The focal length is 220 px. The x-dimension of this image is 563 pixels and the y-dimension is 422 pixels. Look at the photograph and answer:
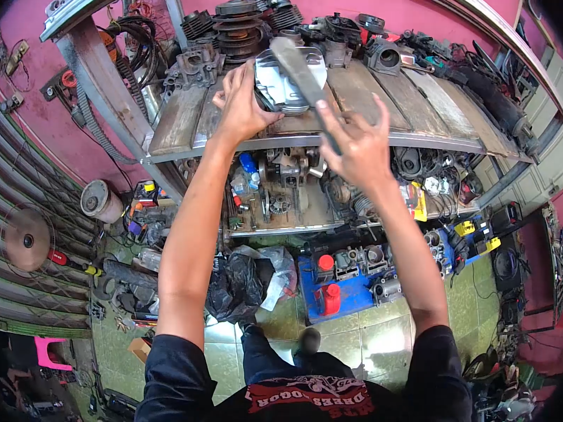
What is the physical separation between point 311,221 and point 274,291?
1.520 ft

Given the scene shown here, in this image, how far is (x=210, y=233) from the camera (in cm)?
31.3

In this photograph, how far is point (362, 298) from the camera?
0.82m

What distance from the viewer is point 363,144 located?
0.869 ft

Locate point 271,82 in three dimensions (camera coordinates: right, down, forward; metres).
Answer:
(-0.015, -0.212, 0.313)

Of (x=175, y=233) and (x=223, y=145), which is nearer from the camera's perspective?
(x=175, y=233)

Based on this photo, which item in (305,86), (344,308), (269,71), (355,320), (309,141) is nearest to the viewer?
(305,86)

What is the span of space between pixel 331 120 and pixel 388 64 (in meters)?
0.54

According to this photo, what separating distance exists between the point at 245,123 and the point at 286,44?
0.14 m

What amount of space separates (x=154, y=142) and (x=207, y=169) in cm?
20.5

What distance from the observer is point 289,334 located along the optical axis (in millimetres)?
1171

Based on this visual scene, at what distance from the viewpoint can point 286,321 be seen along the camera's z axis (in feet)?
3.91

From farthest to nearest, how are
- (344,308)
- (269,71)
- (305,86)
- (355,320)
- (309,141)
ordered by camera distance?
(355,320) > (344,308) > (309,141) > (269,71) > (305,86)

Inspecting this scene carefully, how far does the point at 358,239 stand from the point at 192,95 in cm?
121.7

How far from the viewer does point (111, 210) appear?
1.33 metres

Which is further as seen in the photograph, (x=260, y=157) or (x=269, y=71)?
(x=260, y=157)

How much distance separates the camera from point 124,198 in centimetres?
154.4

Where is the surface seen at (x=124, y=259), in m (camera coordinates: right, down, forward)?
(-1.221, 0.380, 1.341)

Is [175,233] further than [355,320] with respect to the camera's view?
No

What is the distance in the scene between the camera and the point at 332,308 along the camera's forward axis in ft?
2.18

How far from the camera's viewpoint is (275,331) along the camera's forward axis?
1.19m

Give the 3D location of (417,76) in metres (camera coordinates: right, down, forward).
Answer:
(0.505, -0.491, 0.564)

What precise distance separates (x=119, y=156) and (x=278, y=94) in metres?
0.34
